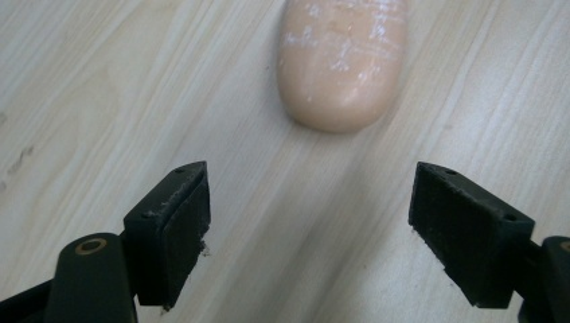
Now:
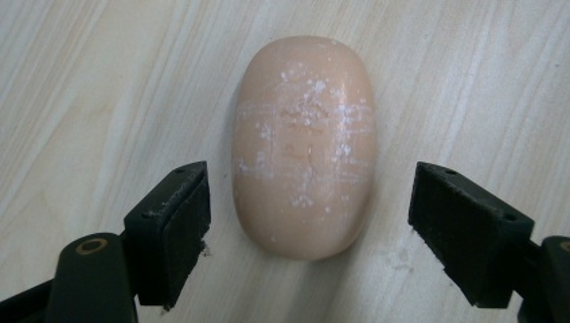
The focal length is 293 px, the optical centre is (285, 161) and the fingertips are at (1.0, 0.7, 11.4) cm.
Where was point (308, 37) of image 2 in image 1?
out of view
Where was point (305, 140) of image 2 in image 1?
[347, 19]
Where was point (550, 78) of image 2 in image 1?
out of view
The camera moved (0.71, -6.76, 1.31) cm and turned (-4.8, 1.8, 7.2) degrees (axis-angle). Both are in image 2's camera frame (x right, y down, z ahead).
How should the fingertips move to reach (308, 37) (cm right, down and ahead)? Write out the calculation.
Same point in image 1: out of view, so can't triangulate
Estimated depth ~ 12.3 cm
Right of the camera = (x - centre x) * depth / focal length = (308 - 285) * 12.3 / 293 = 1.0 cm
Down from the camera = (y - centre y) * depth / focal length = (37 - 161) * 12.3 / 293 = -5.2 cm
Offset = (right, down, depth) - fingertips = (1.0, -5.2, 12.3) - (1.0, 0.7, 11.4) = (0.0, -5.9, 0.9) cm
Between the fingers? no
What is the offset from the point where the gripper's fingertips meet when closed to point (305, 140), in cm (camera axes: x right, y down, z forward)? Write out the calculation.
Same point in image 1: (347, 19)
Lens distortion: small
Without the rotation = (347, 19) rotated by (4.8, -1.8, -7.2) degrees = (320, -18)
Disparity in y = -18 - 140 = -158 px
Pixels from centre = -18 - 161 = -179 px
Depth = (focal length * move down - pixels from centre * move ahead) / disparity = (293 * (-6.76) - (-179) * 1.31) / (-158) = (-1980.68 - (-234.49)) / (-158) = -1746.19 / (-158) = 11.1 cm
Right of the camera = (x - centre x) * depth / focal length = (305 - 285) * 11.1 / 293 = 0.8 cm
Down from the camera = (y - centre y) * depth / focal length = (140 - 161) * 11.1 / 293 = -0.8 cm
Offset = (right, down, depth) - fingertips = (0.8, -0.8, 11.1) - (1.0, 0.7, 11.4) = (-0.2, -1.5, -0.3) cm
Between the fingers? maybe
